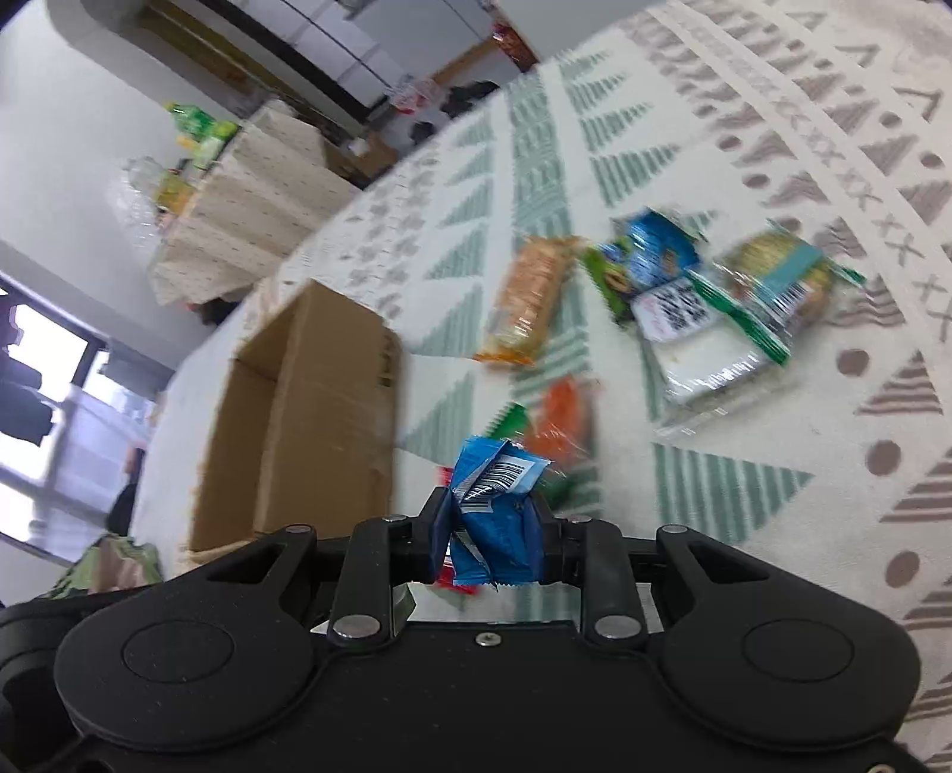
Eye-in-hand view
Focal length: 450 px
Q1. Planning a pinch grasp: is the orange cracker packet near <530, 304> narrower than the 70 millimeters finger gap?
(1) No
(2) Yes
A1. 2

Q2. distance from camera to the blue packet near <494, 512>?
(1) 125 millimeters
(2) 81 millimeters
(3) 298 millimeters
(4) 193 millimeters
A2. 1

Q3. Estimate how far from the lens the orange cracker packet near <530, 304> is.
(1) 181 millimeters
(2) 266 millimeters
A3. 2

